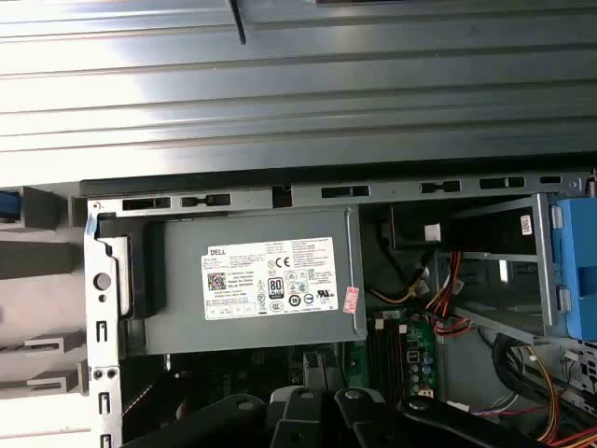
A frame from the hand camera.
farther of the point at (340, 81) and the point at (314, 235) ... the point at (340, 81)
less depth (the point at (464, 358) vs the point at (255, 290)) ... the point at (255, 290)
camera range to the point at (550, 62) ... 38.9 centimeters
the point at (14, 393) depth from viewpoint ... 35.2 centimeters
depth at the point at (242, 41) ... 38.2 centimeters
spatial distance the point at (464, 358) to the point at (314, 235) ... 25.2 centimeters
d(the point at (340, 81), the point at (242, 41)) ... 10.9 centimeters
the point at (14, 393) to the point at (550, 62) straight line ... 63.9 centimeters
